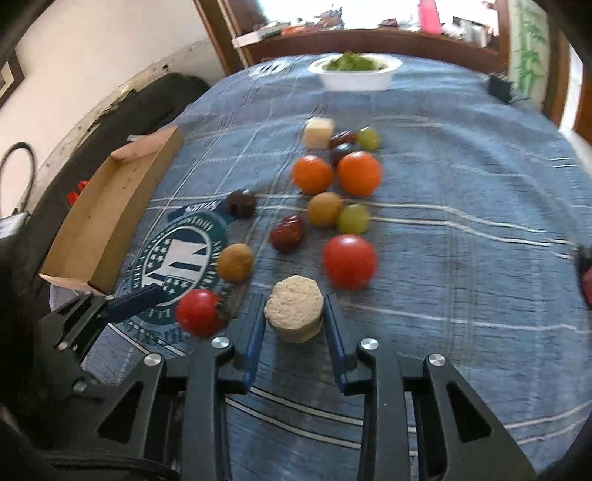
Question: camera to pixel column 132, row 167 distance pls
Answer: The camera is separated from pixel column 132, row 167 by 34.0 cm.

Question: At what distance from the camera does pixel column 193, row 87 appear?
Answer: Seen from the camera, pixel column 193, row 87 lies at a depth of 98.6 cm.

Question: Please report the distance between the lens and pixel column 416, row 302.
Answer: Along the camera's viewing axis, pixel column 416, row 302 is 12.1 cm out.

